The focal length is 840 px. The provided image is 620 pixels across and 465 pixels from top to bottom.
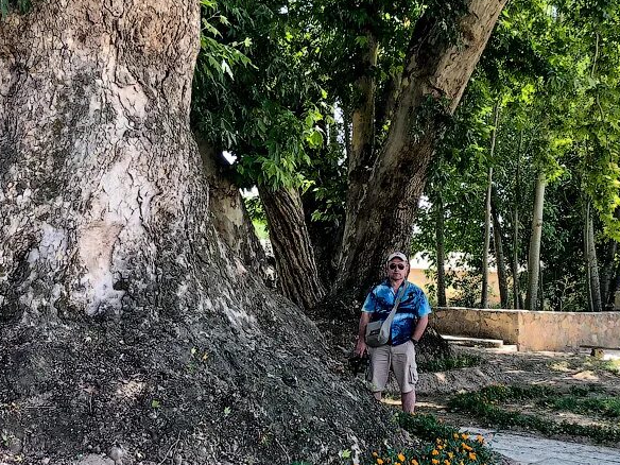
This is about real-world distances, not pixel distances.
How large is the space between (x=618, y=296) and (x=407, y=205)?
13.6 m

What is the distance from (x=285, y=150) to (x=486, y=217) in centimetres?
1241

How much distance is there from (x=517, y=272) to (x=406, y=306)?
16110mm

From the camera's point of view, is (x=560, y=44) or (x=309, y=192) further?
(x=560, y=44)

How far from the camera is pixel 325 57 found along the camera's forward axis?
12.6m

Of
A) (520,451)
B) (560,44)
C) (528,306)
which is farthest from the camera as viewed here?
(528,306)

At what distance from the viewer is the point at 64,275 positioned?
173 inches

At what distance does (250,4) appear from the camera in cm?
925

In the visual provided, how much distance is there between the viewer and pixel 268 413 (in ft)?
14.9

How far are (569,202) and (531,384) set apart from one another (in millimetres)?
14405

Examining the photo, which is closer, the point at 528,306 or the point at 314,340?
the point at 314,340

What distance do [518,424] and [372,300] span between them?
8.39ft

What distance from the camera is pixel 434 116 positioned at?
1011 centimetres

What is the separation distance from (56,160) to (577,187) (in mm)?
20408

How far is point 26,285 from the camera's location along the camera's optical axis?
4315mm

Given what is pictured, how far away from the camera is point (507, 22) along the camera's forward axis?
575 inches

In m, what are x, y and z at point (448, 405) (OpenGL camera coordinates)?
(1.63, -2.02, -9.88)

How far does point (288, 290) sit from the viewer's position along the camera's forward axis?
11.5 m

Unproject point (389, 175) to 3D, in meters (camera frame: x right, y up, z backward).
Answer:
(1.01, 0.73, -10.68)

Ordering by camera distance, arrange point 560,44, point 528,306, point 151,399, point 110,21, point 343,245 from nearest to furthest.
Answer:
point 151,399 < point 110,21 < point 343,245 < point 560,44 < point 528,306

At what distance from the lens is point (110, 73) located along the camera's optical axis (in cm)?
492

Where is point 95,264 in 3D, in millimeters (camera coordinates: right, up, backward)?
(-1146, -171, -4493)
